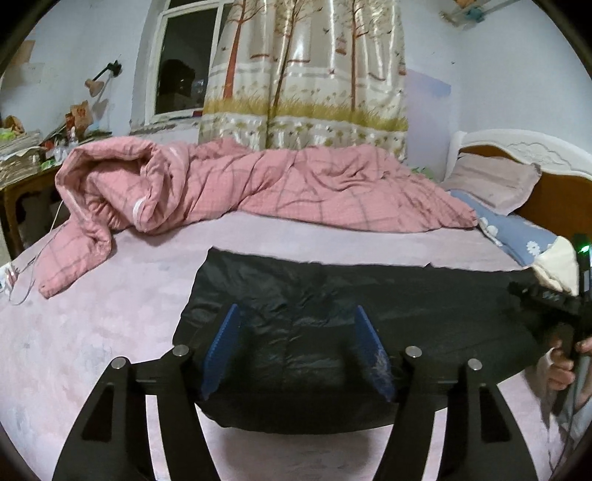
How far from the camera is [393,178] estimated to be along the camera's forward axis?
2.454ft

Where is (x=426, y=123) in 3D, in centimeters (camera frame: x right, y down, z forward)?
(86.5, -81.6, 115.2)

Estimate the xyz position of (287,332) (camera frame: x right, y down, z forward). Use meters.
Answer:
(-0.006, 0.069, 0.175)

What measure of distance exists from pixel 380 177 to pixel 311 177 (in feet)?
0.883

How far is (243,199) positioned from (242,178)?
0.058 metres

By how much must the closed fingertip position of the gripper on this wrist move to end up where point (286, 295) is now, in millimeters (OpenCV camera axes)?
(-7, 9, 75)

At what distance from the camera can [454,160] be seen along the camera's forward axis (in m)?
1.177

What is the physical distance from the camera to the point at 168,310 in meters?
0.272

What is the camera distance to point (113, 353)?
186 mm

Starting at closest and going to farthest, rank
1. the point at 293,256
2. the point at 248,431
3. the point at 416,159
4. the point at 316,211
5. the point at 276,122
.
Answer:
the point at 248,431
the point at 293,256
the point at 316,211
the point at 276,122
the point at 416,159

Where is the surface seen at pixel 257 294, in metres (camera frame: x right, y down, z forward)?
(-0.033, 0.042, 0.200)

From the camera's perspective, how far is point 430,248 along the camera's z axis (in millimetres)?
504

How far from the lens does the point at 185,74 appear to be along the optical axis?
1.077 m

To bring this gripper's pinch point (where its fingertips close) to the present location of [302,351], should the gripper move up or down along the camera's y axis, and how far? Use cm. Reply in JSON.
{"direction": "down", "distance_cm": 4.3}

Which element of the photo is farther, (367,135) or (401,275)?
(367,135)

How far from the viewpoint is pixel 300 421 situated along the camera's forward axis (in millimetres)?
127

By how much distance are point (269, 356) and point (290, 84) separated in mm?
1247

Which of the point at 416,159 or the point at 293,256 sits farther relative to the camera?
the point at 416,159

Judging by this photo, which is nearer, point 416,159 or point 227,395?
point 227,395

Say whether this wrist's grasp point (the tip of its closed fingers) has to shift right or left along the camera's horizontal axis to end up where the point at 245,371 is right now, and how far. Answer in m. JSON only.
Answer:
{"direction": "left", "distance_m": 0.034}

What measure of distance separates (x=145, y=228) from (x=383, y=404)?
462 mm

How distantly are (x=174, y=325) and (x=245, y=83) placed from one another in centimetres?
114.4

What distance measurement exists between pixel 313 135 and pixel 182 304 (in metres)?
1.085

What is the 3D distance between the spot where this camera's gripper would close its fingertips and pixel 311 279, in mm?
94

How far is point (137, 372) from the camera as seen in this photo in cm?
5.7

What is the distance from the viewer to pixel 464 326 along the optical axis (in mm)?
162

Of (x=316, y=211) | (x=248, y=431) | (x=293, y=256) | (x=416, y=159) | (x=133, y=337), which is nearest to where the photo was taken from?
(x=248, y=431)
